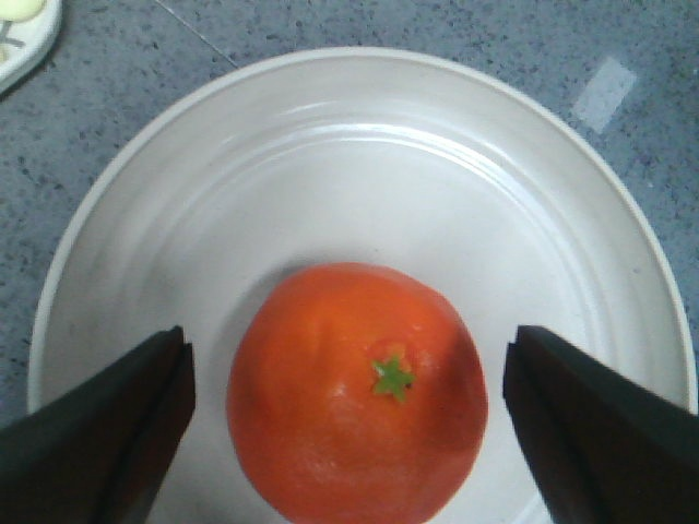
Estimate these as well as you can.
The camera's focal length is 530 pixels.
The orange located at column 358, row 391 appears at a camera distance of 4.7 inches.
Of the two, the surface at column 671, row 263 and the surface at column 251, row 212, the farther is the surface at column 671, row 263.
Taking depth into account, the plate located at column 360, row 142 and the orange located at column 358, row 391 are 4.2 inches apart.
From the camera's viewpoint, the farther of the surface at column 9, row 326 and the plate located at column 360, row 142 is the plate located at column 360, row 142.
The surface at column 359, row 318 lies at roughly 5.0 inches from the camera.
